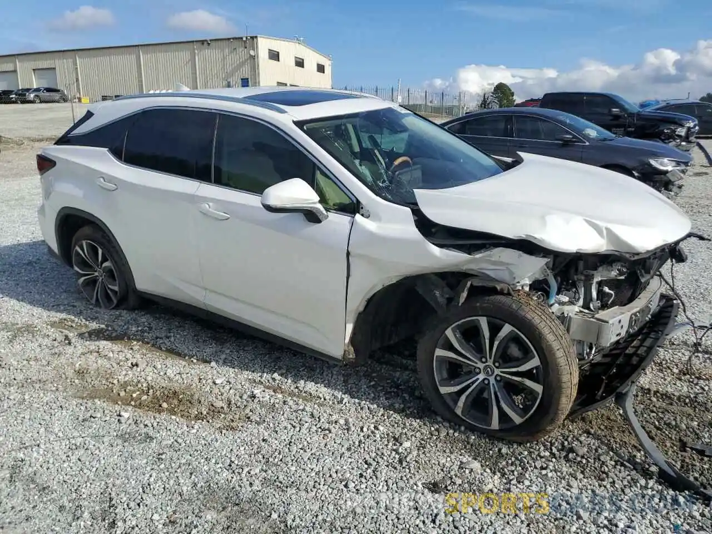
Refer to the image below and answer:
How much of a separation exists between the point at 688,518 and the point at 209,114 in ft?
11.8

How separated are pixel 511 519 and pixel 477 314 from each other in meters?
0.96

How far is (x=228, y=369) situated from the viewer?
398 cm

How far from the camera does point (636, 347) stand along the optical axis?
3379 millimetres

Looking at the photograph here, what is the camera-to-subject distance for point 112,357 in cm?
420

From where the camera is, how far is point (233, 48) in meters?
47.2

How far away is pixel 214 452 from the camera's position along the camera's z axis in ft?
10.1

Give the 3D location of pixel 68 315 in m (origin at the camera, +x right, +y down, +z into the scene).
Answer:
(-2.43, 0.41, 5.00)

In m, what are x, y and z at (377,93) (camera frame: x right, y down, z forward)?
(1.46, -11.81, 40.38)

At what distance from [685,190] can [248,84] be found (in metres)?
36.7

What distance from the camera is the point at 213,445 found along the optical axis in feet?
10.3

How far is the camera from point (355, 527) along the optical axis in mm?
2541

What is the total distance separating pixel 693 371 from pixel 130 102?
14.7 ft

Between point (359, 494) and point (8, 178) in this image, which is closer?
point (359, 494)

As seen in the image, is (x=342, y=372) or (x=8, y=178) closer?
(x=342, y=372)

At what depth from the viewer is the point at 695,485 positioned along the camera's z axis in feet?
8.75

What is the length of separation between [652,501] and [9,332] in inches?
179

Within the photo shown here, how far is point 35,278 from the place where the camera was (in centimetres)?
597

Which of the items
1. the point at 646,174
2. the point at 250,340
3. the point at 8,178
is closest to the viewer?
the point at 250,340

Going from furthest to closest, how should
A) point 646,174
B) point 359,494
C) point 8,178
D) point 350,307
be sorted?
point 8,178, point 646,174, point 350,307, point 359,494

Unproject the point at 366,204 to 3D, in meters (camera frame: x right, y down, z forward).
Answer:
(0.06, -0.35, 3.29)

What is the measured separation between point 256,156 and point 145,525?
2220 mm
